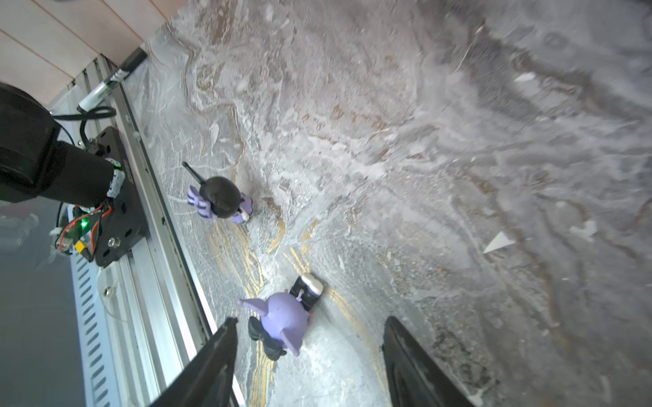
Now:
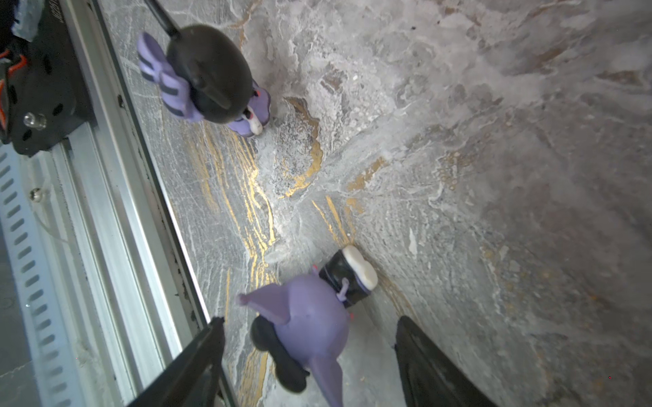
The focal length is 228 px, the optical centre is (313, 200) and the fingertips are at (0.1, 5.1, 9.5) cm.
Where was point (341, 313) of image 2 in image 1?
[299, 307]
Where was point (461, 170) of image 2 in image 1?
[357, 216]
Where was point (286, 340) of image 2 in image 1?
[267, 327]
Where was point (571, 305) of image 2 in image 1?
[431, 277]
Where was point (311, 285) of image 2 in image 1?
[281, 294]
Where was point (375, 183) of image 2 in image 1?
[315, 233]
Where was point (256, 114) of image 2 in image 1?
[245, 210]
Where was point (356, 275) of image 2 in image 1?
[308, 286]
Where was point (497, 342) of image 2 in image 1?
[400, 312]
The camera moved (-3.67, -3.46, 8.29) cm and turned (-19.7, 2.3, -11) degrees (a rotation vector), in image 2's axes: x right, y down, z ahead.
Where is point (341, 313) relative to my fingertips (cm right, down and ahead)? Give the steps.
In image 1: (299, 307)
Lens distortion: small
Without the rotation = (299, 307) rotated by (19.7, -2.3, 11) degrees = (280, 217)
Shift in y = 217 - 313 = -96 px
Pixels from centre = 217 - 200 = 17 px
Depth = (focal length × move down - pixels from centre × move ahead) / shift = (228 × (-3.46) - 17 × 8.29) / (-96) = (-788.88 - 140.93) / (-96) = -929.81 / (-96) = 9.7 cm
Right of the camera ≈ 1.2 cm
Down from the camera ≈ 4.5 cm
Offset = (right, down, depth) - fingertips = (1.2, 4.5, 9.7) - (0.1, 5.1, 9.5) = (1.1, -0.6, 0.2) cm
If I closed now, would that point be between the fingertips? yes
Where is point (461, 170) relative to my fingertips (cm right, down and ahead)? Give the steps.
In image 1: (357, 216)
Lens distortion: small
Without the rotation = (357, 216) rotated by (19.7, -2.3, 11) degrees = (352, 144)
Shift in x = 352 - 461 = -109 px
Pixels from centre = 352 - 313 = 39 px
Depth = (focal length × move right - pixels from centre × move ahead) / shift = (228 × (-3.67) - 39 × 8.29) / (-109) = (-836.76 - 323.31) / (-109) = -1160.07 / (-109) = 10.6 cm
Right of the camera = (x - centre x) × depth / focal length = (461 - 313) × 10.6 / 228 = 6.9 cm
Down from the camera = (y - centre y) × depth / focal length = (170 - 200) × 10.6 / 228 = -1.4 cm
Offset = (right, down, depth) - fingertips = (6.9, -1.4, 10.6) - (0.1, 5.1, 9.5) = (6.8, -6.5, 1.1) cm
If I closed now, would that point be between the fingertips? no
